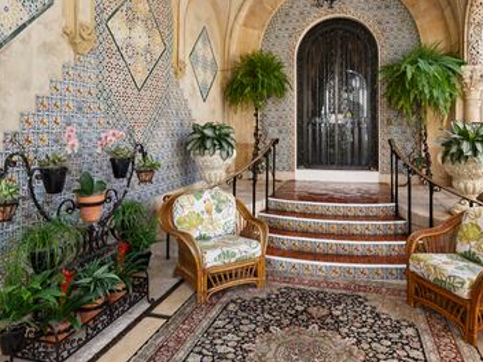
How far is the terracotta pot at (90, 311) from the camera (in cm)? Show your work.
Opposite edges: (78, 314), (104, 303)
Real size: about 20.6 cm
Size in the image = sqrt((104 - 78)^2 + (314 - 303)^2) = 28 px
Focal length: about 380 px
Distance from the camera = focal length * real size / size in the image = 380 * 20.6 / 28 = 279.6 cm
